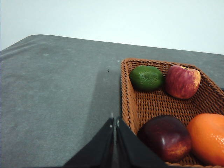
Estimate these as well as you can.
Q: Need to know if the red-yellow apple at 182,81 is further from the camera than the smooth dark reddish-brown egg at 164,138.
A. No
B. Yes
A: B. Yes
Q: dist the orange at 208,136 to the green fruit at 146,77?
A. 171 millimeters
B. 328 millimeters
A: A. 171 millimeters
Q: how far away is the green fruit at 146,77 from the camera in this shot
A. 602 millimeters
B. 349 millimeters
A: B. 349 millimeters
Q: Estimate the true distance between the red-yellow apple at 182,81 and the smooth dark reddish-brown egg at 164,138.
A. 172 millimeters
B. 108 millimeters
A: A. 172 millimeters
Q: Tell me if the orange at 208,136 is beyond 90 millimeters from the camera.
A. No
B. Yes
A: B. Yes
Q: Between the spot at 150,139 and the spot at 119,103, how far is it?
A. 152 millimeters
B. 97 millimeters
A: A. 152 millimeters
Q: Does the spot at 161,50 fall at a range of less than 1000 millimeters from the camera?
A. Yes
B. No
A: A. Yes
